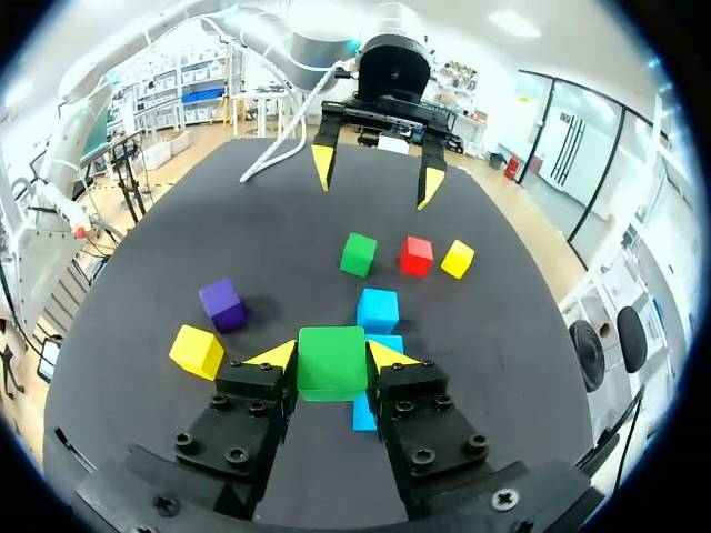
The red cube seen at (416, 255) has a width of 1.4 inches.
Of the pair the yellow cube seen at (196, 350) and the purple cube seen at (223, 305), the one farther out is the purple cube.
